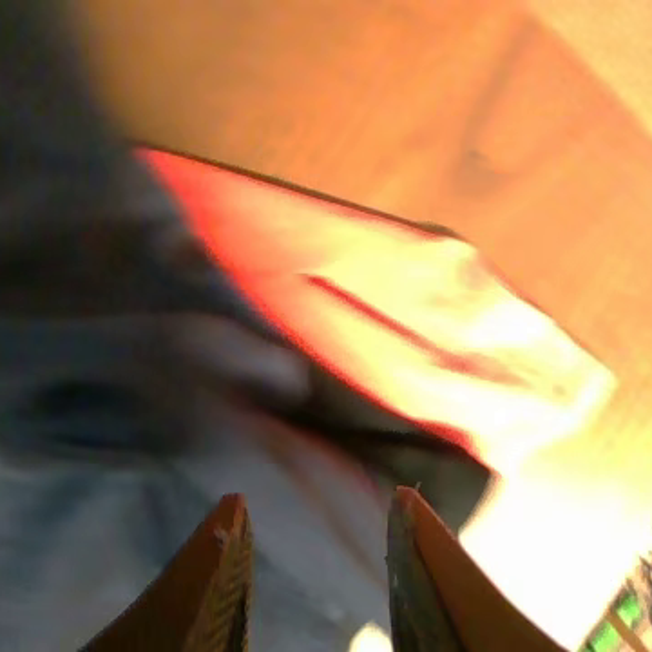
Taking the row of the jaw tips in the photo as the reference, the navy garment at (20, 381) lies above it.
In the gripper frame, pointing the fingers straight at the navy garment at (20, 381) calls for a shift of 13 centimetres to the left and 6 centimetres down.
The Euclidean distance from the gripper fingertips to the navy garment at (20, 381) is 21 centimetres.
